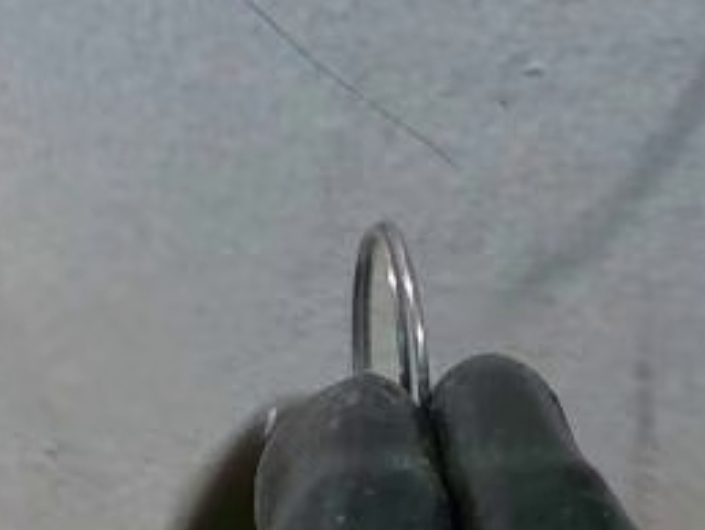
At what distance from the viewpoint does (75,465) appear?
24.2 centimetres

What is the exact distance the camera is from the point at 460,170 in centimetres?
16.1

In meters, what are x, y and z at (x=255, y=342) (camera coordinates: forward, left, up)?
(0.194, 0.017, -0.014)

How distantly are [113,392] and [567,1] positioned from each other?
12.5 centimetres

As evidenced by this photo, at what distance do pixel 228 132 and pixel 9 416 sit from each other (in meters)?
0.106

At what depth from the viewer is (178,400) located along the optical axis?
211mm

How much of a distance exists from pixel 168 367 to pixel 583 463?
0.141m

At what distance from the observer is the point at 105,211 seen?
0.685 ft

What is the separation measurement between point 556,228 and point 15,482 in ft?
0.532

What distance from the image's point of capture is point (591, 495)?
0.235 feet

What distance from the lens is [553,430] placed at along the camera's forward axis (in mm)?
89

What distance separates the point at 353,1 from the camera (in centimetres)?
16.4

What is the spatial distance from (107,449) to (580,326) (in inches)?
4.59

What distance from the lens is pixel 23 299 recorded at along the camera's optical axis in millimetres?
235

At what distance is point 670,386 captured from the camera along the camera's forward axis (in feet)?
0.496

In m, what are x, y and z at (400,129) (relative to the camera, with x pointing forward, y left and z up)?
(0.165, -0.007, 0.020)

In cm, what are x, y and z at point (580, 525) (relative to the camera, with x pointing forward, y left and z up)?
(6.8, -1.4, -1.6)
